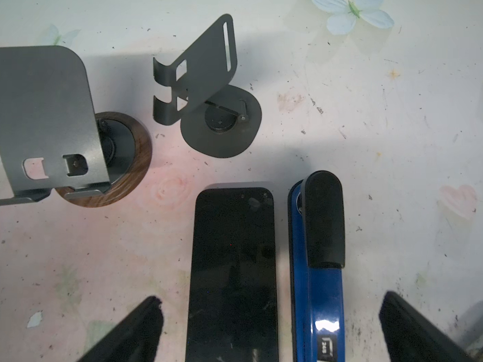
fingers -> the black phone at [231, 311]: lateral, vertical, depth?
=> Should be 2.7 cm left, 8.9 cm down and 5.8 cm forward.
